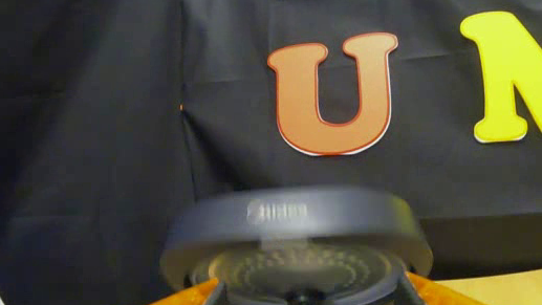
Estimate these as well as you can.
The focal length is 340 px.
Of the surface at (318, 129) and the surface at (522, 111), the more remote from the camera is the surface at (318, 129).
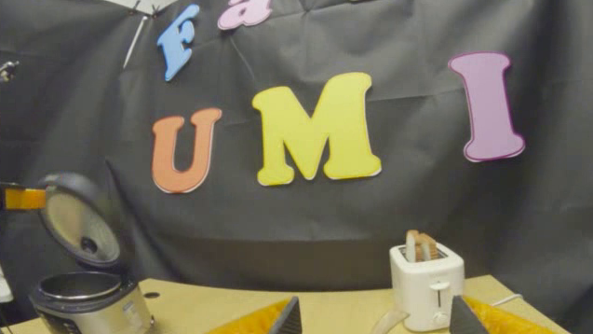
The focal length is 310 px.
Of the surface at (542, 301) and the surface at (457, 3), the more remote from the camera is the surface at (457, 3).
